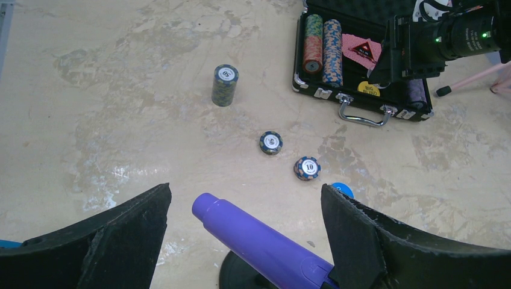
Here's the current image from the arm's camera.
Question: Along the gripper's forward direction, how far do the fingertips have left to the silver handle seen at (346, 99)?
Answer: 0.316 meters.

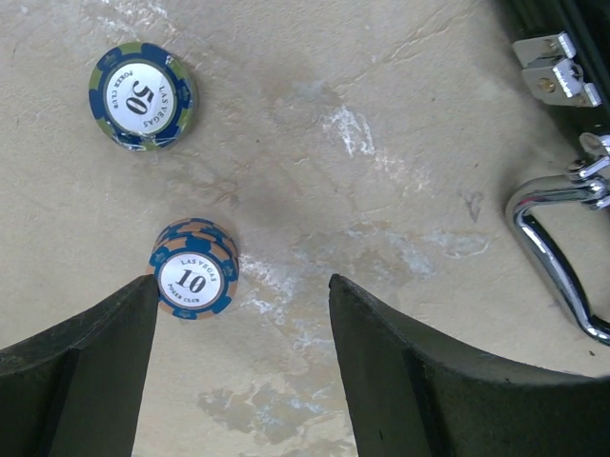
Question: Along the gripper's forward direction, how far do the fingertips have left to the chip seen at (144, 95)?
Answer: 0.063 meters.

